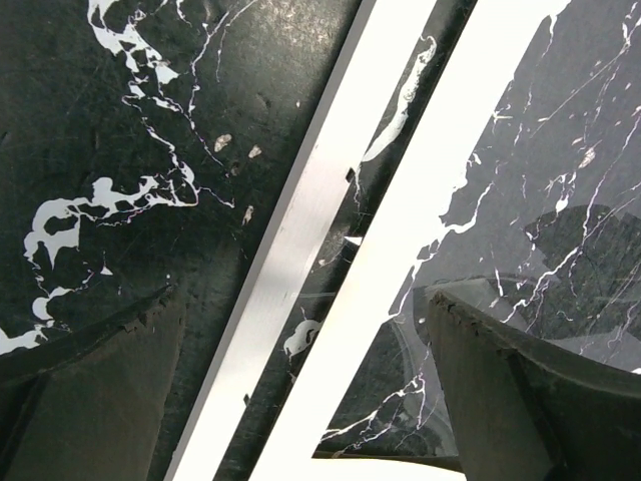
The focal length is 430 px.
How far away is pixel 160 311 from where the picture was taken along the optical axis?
12.4cm

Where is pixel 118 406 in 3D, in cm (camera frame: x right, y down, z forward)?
(-4.7, 3.8, 9.8)

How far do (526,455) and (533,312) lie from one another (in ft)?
0.508

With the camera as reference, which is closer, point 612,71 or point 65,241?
point 65,241

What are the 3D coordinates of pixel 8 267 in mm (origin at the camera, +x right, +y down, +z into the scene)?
(-111, 9, 150)

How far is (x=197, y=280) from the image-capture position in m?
0.169

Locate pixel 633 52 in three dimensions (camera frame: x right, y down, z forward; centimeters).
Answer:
(12.3, -7.4, 17.2)

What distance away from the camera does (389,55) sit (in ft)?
0.481

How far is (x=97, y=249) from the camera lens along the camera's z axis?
6.09 inches

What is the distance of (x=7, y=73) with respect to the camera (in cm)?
12.6

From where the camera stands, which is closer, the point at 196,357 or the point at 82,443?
the point at 82,443

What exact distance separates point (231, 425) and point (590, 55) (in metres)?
0.218

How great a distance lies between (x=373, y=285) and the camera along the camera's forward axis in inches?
7.46

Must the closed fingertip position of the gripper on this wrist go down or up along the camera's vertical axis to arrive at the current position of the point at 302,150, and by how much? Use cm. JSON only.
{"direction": "up", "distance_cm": 5.1}

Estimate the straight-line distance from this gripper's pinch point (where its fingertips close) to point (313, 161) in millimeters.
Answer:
48

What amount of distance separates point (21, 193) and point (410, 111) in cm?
13.8

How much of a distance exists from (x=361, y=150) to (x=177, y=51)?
0.070 m

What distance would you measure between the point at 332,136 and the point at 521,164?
0.278ft

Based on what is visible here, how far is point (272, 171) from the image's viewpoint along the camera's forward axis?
15.8 cm

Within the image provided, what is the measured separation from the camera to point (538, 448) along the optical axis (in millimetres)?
78

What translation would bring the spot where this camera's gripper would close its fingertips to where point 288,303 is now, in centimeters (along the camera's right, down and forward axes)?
(-0.8, 0.7, 3.1)

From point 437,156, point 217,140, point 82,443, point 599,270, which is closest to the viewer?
point 82,443

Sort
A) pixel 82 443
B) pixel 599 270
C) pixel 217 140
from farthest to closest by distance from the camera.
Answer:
pixel 599 270, pixel 217 140, pixel 82 443

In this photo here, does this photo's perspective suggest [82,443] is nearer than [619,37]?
Yes

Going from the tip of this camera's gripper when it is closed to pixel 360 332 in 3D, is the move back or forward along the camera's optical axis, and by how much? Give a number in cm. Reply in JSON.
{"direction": "forward", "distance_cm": 5.0}

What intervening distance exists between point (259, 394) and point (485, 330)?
12.9 cm

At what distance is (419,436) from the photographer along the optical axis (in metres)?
0.242
